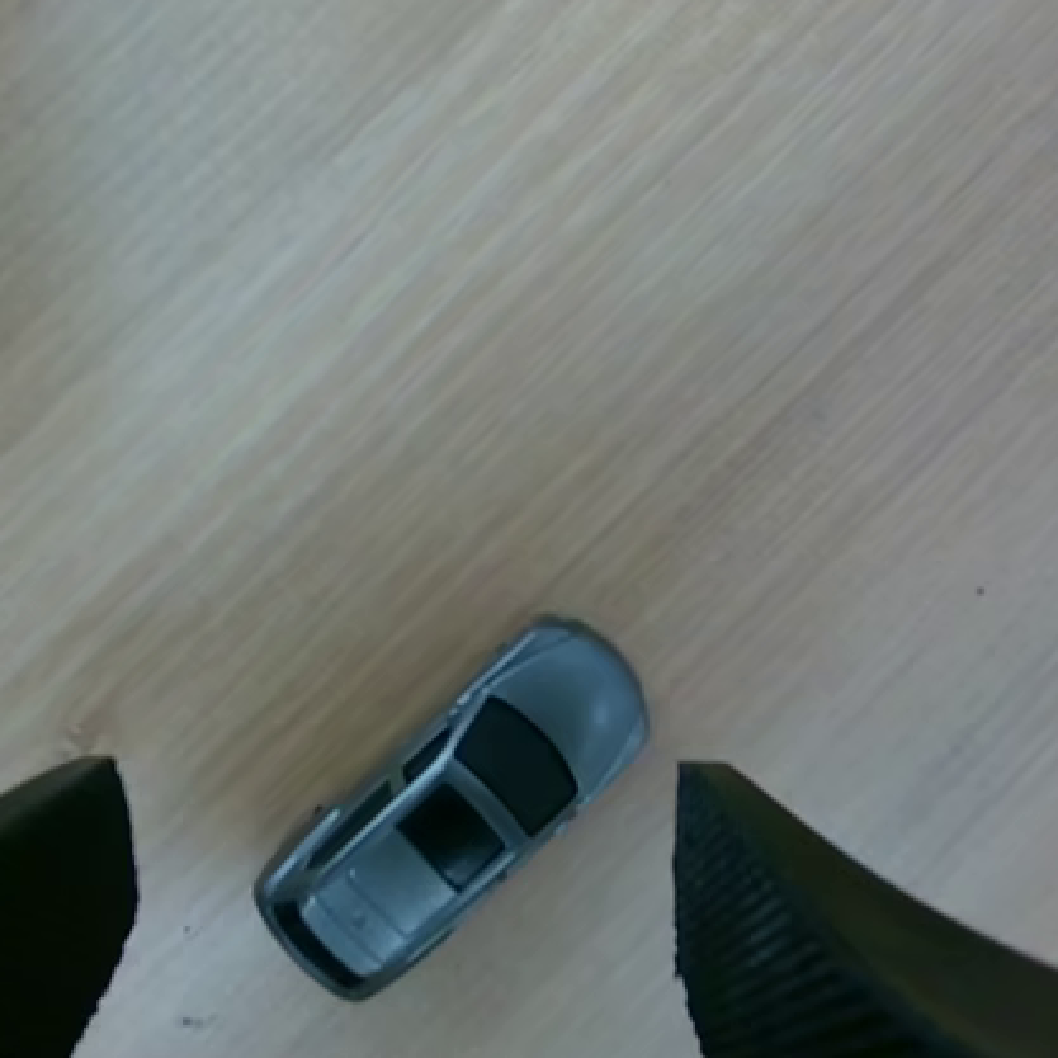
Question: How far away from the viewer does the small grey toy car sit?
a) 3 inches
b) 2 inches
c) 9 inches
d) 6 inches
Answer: d

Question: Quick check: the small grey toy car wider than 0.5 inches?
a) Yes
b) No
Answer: a

